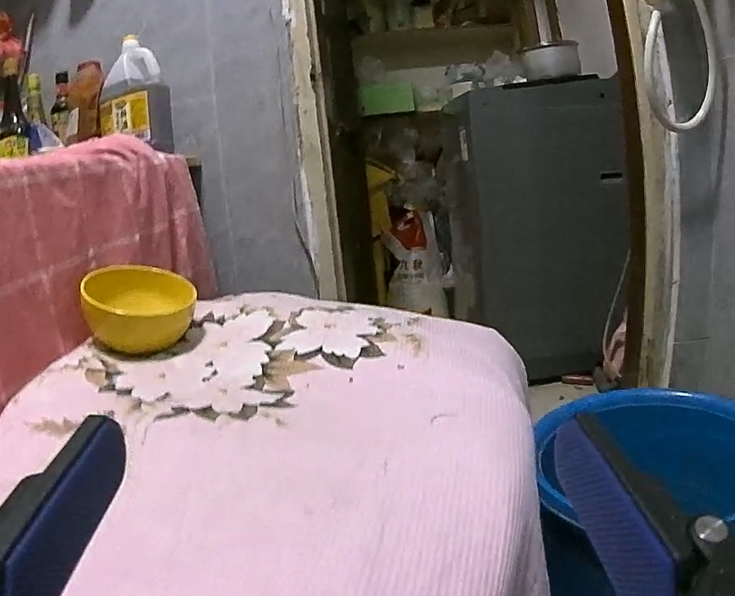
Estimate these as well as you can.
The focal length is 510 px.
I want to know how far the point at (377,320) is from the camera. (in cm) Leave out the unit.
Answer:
57.2
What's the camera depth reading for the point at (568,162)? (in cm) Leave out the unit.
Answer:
125.5
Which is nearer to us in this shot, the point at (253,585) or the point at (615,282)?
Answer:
point at (253,585)
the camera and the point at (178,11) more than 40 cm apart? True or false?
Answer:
true
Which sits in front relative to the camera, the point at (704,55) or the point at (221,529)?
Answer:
point at (221,529)
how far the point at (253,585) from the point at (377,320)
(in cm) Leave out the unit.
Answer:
37.7
